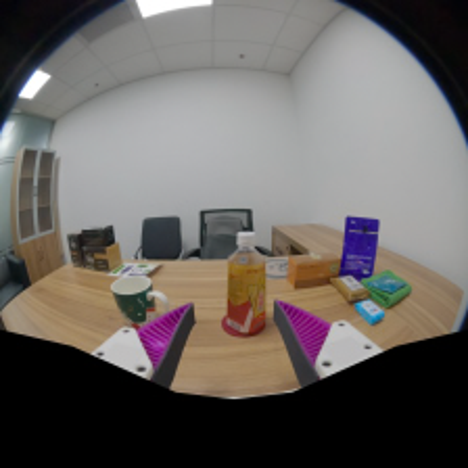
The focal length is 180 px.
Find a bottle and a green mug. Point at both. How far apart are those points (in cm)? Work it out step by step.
Bottle: pixel (245, 266), depth ≈ 27.4 cm
Green mug: pixel (134, 295), depth ≈ 27.0 cm
Offset across the image ≈ 20.0 cm
Depth offset = 27.4 - 27.0 = 0.4 cm
Total distance = sqrt(offset across the image^2 + depth offset^2) = sqrt(20.0^2 + 0.4^2) = 20.0 cm
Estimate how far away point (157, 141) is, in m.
1.535
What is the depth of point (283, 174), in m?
1.729
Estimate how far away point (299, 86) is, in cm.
137.6
